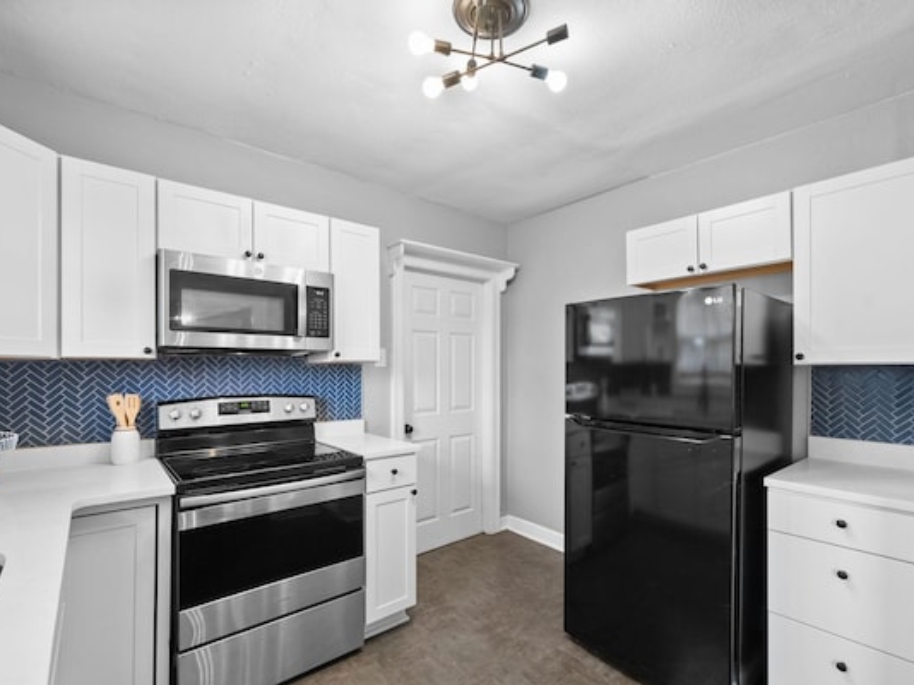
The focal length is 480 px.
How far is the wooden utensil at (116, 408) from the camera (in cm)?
209.2
